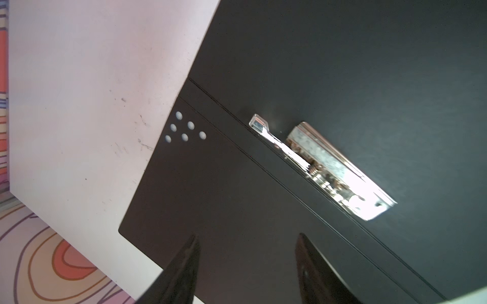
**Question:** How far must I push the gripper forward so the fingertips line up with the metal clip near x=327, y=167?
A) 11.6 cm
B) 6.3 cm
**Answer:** B)

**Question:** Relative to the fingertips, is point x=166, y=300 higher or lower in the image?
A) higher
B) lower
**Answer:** B)

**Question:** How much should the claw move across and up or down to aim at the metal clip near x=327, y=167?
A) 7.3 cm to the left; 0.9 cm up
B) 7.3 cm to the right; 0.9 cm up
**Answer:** B)

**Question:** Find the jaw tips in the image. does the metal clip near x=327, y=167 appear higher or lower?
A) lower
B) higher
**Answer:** B)

